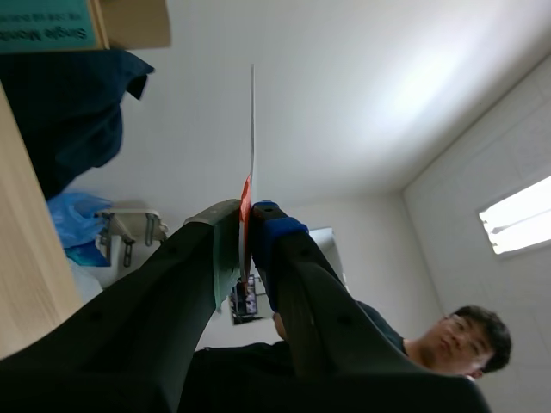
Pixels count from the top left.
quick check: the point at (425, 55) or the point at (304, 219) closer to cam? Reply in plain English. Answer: The point at (425, 55) is nearer the lens.
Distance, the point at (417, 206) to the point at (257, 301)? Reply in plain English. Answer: My estimate is 4 ft.
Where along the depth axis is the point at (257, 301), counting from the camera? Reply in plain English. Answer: Around 8 ft.
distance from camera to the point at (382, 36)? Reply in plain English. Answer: Depth: 4 ft.
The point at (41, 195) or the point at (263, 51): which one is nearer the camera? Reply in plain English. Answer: The point at (41, 195), I think.
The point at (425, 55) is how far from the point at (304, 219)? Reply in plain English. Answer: About 5 ft.
